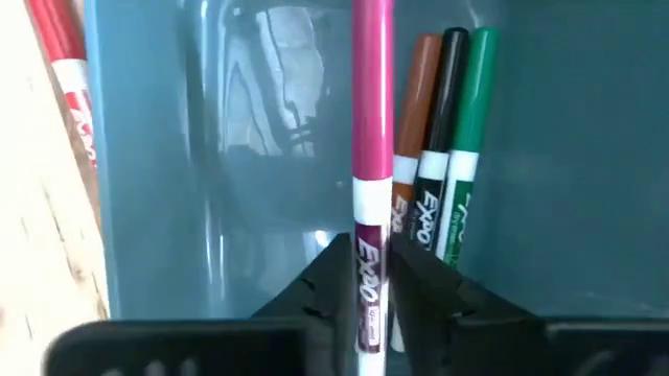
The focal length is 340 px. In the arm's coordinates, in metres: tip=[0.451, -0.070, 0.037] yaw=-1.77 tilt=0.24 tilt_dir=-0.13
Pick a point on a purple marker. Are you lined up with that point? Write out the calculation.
Purple marker: pixel (368, 173)
Going straight down, the gripper lands at: (373, 245)
Offset right in the image ≈ -0.004 m
Offset up in the image ≈ 0.024 m
Image right, in the arm's axes = (cos(yaw), sin(yaw)) = (cos(-1.77), sin(-1.77)) = (-0.198, -0.980)
Image up, in the arm's axes = (-sin(yaw), cos(yaw)) = (0.980, -0.198)
Move = offset right × image right + offset up × image up = -0.004 × (-0.198, -0.980) + 0.024 × (0.980, -0.198) = (0.024, -0.001) m
New position = tip + move = (0.451, -0.070) + (0.024, -0.001) = (0.475, -0.071) m
Distance to move = √(0.024² + (-0.001)²) = 0.024 m
Lined up (within 0.02 m)? 0.024 ≥ 0.02, so no
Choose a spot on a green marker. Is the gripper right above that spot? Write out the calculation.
Green marker: pixel (477, 87)
Going straight down, the gripper lands at: (373, 245)
Offset right in the image ≈ 0.040 m
Offset up in the image ≈ 0.054 m
Image right, in the arm's axes = (cos(yaw), sin(yaw)) = (cos(-1.77), sin(-1.77)) = (-0.198, -0.980)
Image up, in the arm's axes = (-sin(yaw), cos(yaw)) = (0.980, -0.198)
Move = offset right × image right + offset up × image up = 0.040 × (-0.198, -0.980) + 0.054 × (0.980, -0.198) = (0.045, -0.050) m
New position = tip + move = (0.451, -0.070) + (0.045, -0.050) = (0.496, -0.120) m
Distance to move = √(0.045² + (-0.050)²) = 0.067 m
Lined up (within 0.02 m)? 0.067 ≥ 0.02, so no
